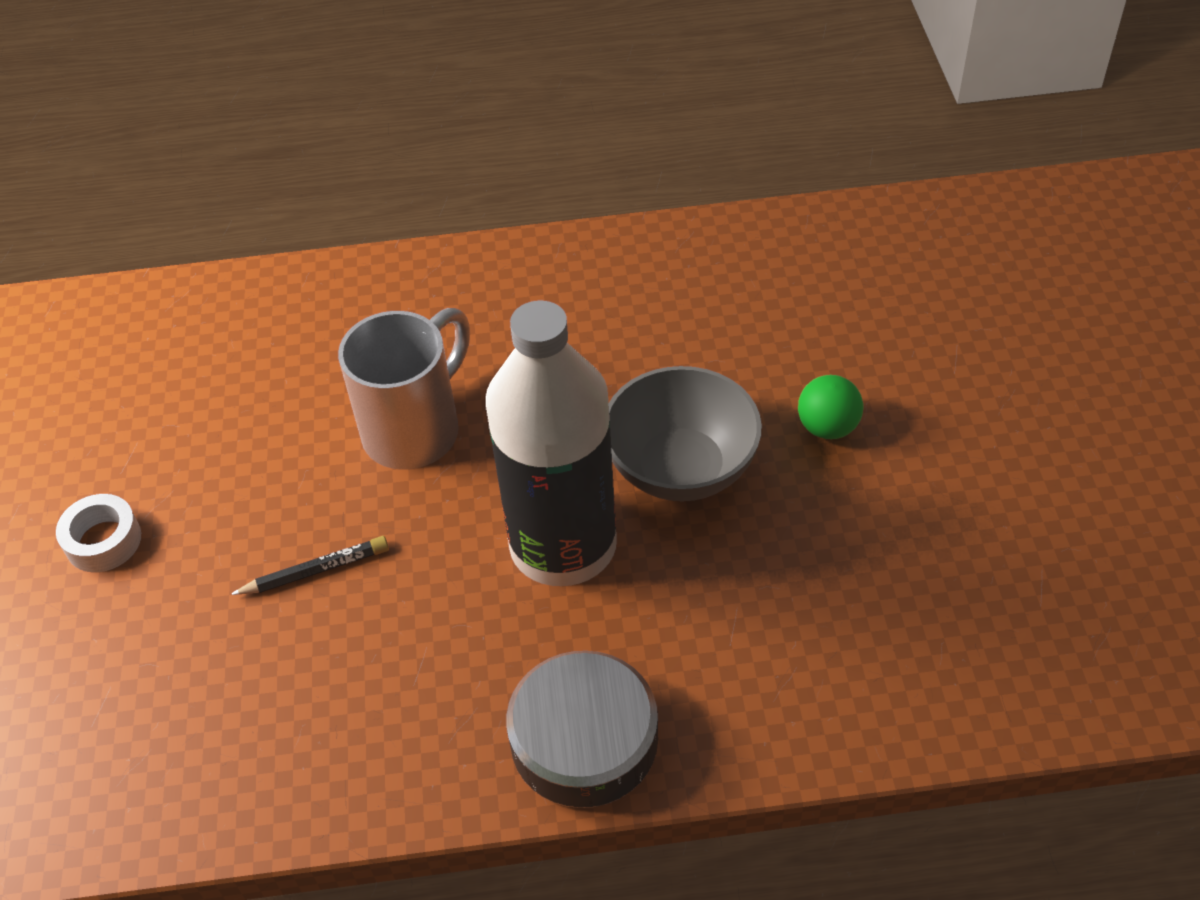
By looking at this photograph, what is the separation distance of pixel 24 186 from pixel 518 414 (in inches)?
66.17

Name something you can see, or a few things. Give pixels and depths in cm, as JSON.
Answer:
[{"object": "ball", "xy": [830, 407], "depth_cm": 92.3}]

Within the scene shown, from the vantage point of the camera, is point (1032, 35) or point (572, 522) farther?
point (1032, 35)

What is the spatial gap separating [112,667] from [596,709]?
30.4cm

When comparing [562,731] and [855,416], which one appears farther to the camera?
[855,416]

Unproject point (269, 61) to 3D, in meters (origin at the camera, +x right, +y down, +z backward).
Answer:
(-0.547, -0.642, -2.354)

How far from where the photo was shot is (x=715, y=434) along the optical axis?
95.2 centimetres

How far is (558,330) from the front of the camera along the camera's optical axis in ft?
2.46

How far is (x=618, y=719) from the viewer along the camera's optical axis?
79.2 cm

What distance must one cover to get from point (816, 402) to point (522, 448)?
0.23m

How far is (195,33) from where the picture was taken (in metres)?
2.41

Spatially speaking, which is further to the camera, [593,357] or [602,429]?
[593,357]

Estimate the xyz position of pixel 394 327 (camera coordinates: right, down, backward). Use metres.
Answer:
(-0.135, -0.081, -0.938)

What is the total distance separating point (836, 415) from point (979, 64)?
1412 millimetres

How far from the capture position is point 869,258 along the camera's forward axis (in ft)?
3.48

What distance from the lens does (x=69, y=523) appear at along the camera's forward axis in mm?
914

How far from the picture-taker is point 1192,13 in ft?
7.63

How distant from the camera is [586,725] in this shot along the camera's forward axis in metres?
0.79
